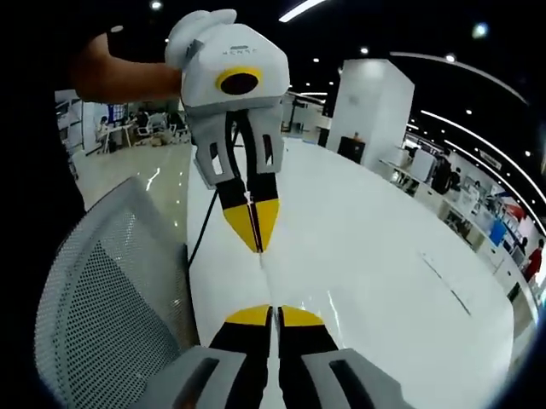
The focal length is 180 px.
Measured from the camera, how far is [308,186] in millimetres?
660

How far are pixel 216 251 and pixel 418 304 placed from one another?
0.432m

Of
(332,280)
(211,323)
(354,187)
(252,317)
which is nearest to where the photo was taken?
(252,317)

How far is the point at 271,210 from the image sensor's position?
157mm

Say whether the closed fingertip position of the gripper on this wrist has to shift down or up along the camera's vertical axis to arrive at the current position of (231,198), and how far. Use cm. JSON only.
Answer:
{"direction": "up", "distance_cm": 7.3}

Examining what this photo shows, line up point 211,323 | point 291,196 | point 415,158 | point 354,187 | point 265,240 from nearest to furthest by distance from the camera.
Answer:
1. point 265,240
2. point 211,323
3. point 291,196
4. point 354,187
5. point 415,158

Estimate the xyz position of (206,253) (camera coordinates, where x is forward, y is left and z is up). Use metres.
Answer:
(0.305, 0.121, -0.061)

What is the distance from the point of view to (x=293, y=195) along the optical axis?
0.566 meters

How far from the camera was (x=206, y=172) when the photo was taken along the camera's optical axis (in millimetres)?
142

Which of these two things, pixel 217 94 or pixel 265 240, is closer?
pixel 217 94

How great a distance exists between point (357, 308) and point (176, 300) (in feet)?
0.945

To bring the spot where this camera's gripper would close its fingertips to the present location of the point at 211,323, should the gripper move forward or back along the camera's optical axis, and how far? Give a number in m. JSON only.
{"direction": "forward", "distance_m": 0.074}

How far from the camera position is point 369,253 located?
383mm

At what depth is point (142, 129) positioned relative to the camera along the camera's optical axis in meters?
3.552

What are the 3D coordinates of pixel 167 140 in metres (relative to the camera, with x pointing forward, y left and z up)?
(4.016, 2.925, 2.197)

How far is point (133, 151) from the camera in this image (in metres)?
3.459

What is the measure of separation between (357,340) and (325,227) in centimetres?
28.6

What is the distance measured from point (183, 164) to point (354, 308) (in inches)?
139.48

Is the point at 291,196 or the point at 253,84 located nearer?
the point at 253,84

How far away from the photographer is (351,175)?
3.138ft

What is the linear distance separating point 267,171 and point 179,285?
229 mm

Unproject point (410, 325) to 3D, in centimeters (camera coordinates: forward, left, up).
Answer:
(21.9, -25.5, -19.7)

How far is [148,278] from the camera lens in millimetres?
203

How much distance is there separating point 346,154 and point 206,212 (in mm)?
2585

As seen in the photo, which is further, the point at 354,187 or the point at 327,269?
the point at 354,187

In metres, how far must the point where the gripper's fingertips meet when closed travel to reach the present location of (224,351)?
0.081

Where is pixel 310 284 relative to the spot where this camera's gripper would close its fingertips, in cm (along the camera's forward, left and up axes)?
(16.1, -5.2, -5.5)
